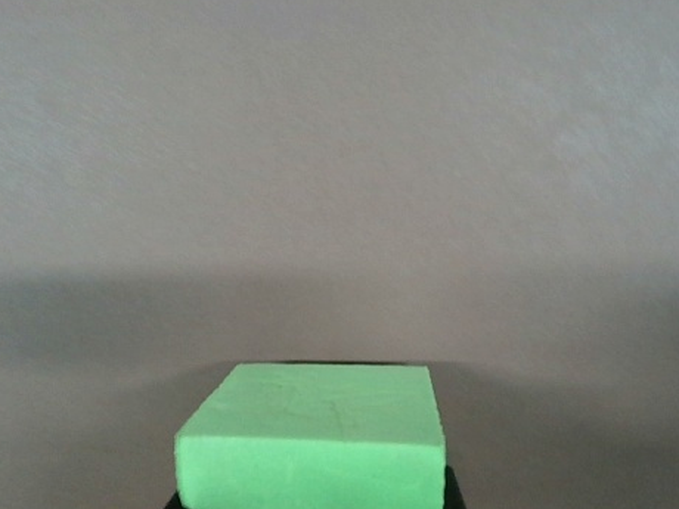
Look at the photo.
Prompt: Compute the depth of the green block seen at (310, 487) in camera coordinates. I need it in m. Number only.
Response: 0.118

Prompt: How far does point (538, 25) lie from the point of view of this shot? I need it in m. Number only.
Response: 0.176

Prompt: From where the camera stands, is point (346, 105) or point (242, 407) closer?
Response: point (242, 407)

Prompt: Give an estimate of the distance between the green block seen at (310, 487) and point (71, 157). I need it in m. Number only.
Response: 0.136

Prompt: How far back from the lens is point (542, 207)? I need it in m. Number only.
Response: 0.182

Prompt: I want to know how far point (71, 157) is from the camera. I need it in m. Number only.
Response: 0.191

